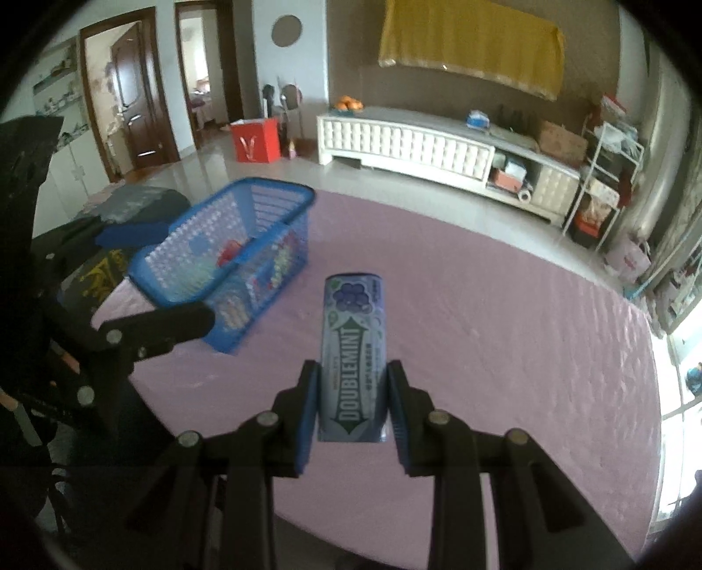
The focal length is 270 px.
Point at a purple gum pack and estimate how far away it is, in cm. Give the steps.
Pixel: (354, 351)
Opposite edges: (320, 356), (387, 358)
Span in pixels = sqrt((387 - 320)^2 + (358 - 356)^2) = 67 px
True span: about 2.9 cm
Depth = focal length * true span / span in pixels = 270 * 2.9 / 67 = 11.7 cm
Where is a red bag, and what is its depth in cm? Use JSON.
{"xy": [256, 140], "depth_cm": 173.3}
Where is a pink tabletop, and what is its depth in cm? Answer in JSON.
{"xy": [505, 351], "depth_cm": 34.4}
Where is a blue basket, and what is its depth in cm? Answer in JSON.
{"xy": [281, 193], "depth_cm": 40.1}
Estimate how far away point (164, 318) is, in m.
0.09
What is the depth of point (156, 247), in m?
0.32
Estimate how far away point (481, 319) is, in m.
0.38
